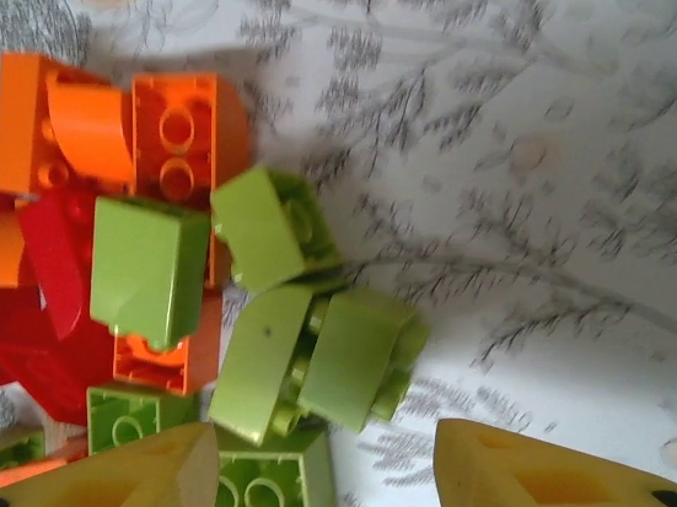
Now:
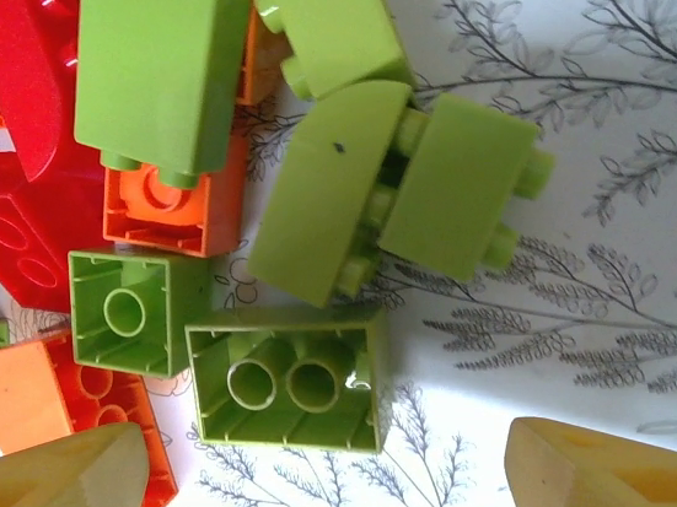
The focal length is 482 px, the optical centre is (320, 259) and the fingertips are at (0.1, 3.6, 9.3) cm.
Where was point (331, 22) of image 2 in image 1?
[259, 245]
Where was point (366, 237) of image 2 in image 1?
[293, 392]
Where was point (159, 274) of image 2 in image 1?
[151, 408]
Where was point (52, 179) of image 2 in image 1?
[76, 332]
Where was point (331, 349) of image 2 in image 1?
[276, 472]
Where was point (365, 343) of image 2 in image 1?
[299, 470]
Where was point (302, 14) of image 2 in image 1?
[240, 238]
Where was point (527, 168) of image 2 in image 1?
[395, 350]
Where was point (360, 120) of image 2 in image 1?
[280, 314]
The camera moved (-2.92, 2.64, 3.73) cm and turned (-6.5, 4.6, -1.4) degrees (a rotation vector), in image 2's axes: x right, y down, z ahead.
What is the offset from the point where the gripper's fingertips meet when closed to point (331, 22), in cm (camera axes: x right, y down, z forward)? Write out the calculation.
In image 1: (259, 245)
Lens distortion: small
Corrected for the turn = (259, 245) rotated by (6.5, -4.6, 1.4) degrees = (219, 187)
Parallax in y = 187 - 22 = 165 px
Pixels from centre = 187 - 259 = -72 px
Depth = (focal length · move down - pixels from centre · move ahead) / parallax = (482 · 2.64 - (-72) · 3.73) / 165 = (1272.48 - (-268.56)) / 165 = 1541.04 / 165 = 9.3 cm
Right of the camera = (x - centre x) · depth / focal length = (331 - 320) · 9.3 / 482 = 0.2 cm
Down from the camera = (y - centre y) · depth / focal length = (22 - 259) · 9.3 / 482 = -4.6 cm
From the fingertips = (right, down, depth) - fingertips = (0.2, -4.6, 9.3) - (0.1, 3.6, 9.3) = (0.1, -8.2, 0.0) cm
Is that point where the fingertips would close? no
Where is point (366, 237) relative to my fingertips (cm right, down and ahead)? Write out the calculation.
In image 1: (293, 392)
Lens distortion: small
Corrected for the turn = (293, 392) rotated by (6.5, -4.6, 1.4) degrees = (252, 334)
Parallax in x = 252 - 366 = -114 px
Pixels from centre = 252 - 320 = -68 px
Depth = (focal length · move right - pixels from centre · move ahead) / parallax = (482 · (-2.92) - (-68) · 3.73) / (-114) = (-1407.44 - (-253.64)) / (-114) = -1153.8 / (-114) = 10.1 cm
Right of the camera = (x - centre x) · depth / focal length = (366 - 320) · 10.1 / 482 = 1.0 cm
Down from the camera = (y - centre y) · depth / focal length = (237 - 259) · 10.1 / 482 = -0.5 cm
From the fingertips = (right, down, depth) - fingertips = (1.0, -0.5, 10.1) - (0.1, 3.6, 9.3) = (0.9, -4.1, 0.8) cm
Is that point where the fingertips would close? no
